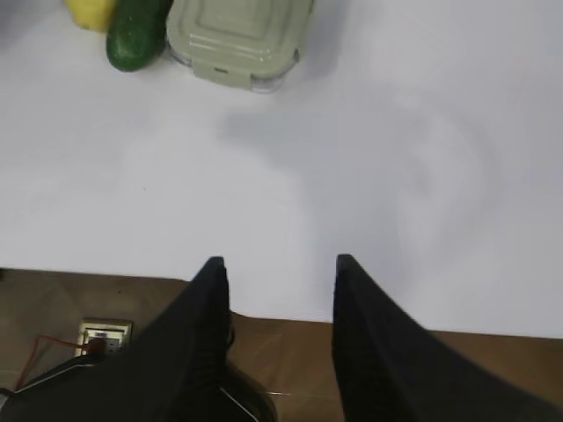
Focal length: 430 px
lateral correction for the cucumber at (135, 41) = left
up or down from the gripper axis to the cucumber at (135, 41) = up
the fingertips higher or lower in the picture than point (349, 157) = lower
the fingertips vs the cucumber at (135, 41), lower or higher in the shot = lower
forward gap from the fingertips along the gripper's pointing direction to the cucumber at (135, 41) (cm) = 27.4
